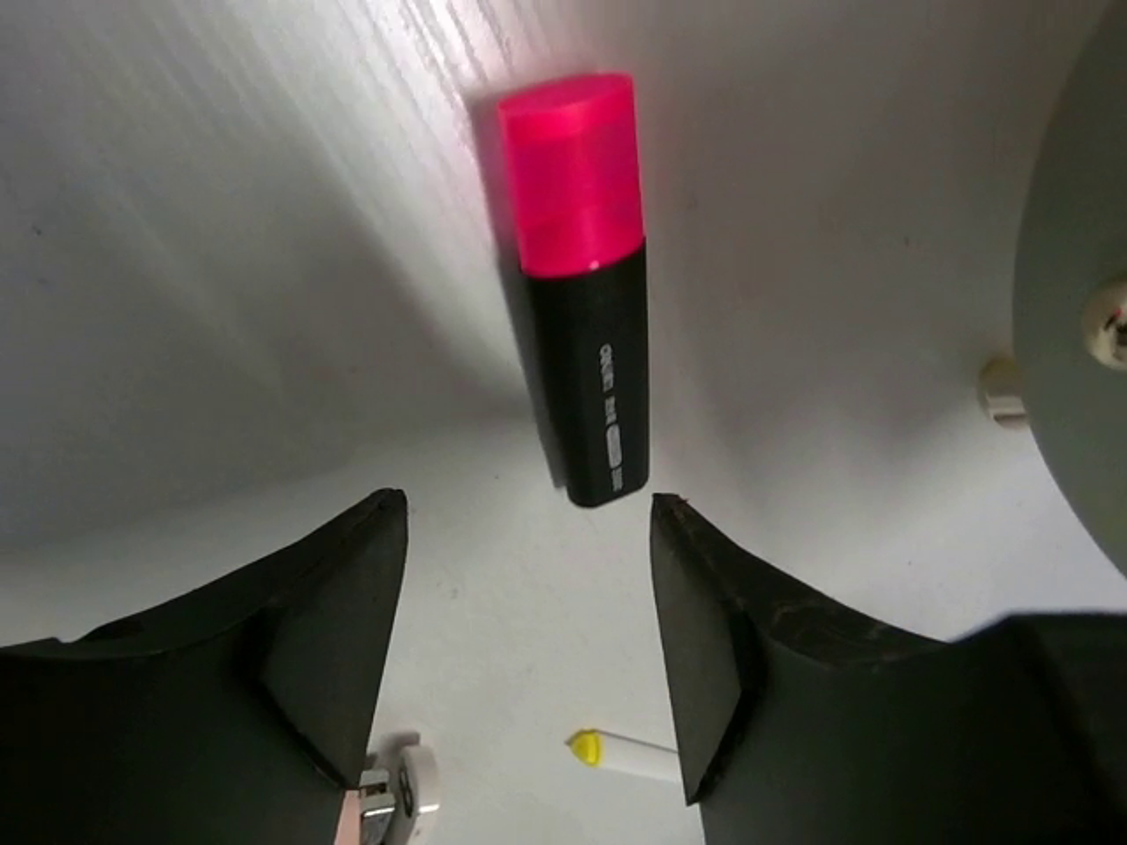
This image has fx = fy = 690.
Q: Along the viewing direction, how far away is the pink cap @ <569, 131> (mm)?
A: Around 121 mm.
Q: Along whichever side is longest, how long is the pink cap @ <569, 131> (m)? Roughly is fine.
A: Looks like 0.03 m.
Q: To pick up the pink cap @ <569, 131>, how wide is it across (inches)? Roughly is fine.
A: It's about 1 in across.
